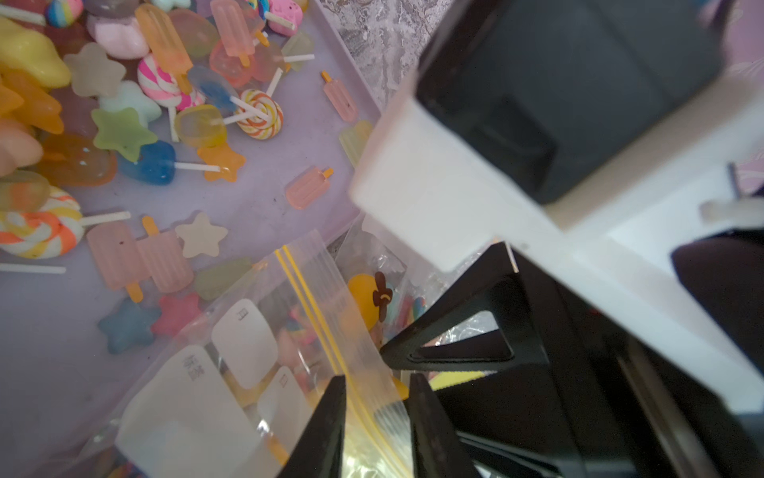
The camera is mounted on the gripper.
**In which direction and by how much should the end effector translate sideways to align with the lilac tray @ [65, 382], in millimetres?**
left: 128 mm

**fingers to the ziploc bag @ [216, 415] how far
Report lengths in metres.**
0.055 m

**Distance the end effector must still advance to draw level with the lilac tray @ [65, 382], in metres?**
0.009 m

